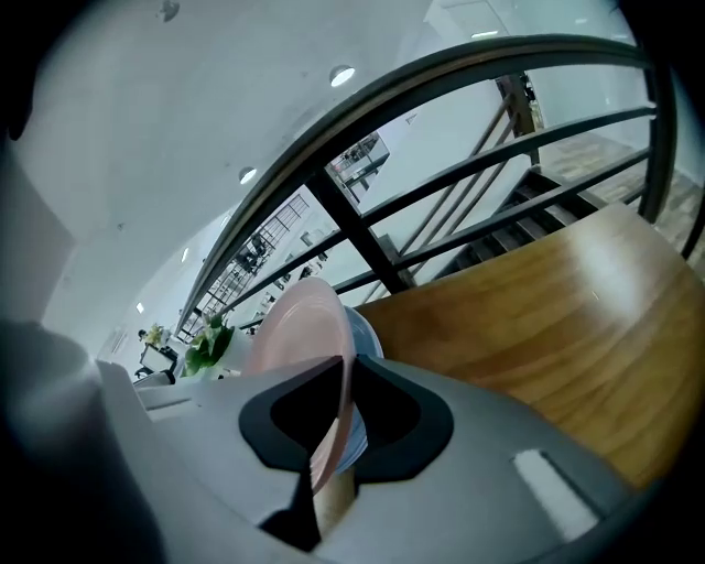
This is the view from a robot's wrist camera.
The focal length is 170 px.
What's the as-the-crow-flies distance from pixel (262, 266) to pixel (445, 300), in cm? 542.0 centimetres
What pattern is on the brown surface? It has a wood grain pattern.
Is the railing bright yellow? No, it's dark.
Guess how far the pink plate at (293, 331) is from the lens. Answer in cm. 17.4 centimetres
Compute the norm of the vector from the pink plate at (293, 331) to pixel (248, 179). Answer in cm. 462.1 centimetres
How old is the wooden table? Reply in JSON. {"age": null, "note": "can't tell from the photo"}
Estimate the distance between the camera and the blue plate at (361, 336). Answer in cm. 20.1 centimetres
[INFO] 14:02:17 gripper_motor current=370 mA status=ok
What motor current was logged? 370 mA
